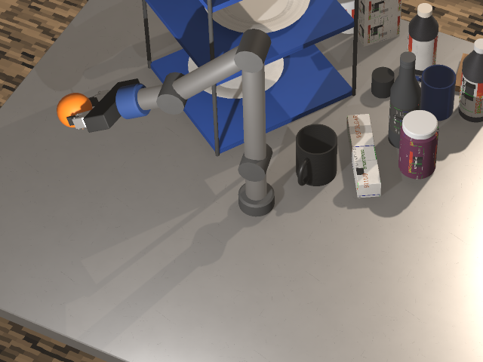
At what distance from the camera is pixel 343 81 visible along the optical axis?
12.441 ft

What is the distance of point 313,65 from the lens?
3.826 m

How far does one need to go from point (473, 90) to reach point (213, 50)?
0.555 metres

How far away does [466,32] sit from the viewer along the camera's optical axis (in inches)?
194.49

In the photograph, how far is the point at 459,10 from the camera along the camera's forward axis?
196.77 inches

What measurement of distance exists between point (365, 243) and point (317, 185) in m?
0.172

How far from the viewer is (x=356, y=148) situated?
3.633 m

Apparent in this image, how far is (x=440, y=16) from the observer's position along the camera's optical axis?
498.3 cm

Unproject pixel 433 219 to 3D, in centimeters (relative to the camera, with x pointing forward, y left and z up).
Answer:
(356.1, -37.2, -7.5)

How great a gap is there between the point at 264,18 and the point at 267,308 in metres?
0.595

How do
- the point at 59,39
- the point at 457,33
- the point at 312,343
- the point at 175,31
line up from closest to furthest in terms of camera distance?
the point at 312,343
the point at 175,31
the point at 59,39
the point at 457,33

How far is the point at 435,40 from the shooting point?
375.7cm

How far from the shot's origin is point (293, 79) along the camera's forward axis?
149.60 inches

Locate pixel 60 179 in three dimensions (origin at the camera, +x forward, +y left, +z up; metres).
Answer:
(3.653, 0.359, 0.004)

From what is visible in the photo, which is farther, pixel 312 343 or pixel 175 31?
pixel 175 31

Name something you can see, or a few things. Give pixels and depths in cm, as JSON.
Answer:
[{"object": "jar", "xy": [418, 144], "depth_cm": 354.6}, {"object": "bottle", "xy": [403, 96], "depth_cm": 357.5}]

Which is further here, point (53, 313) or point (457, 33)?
point (457, 33)

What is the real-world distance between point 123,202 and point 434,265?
62.1cm
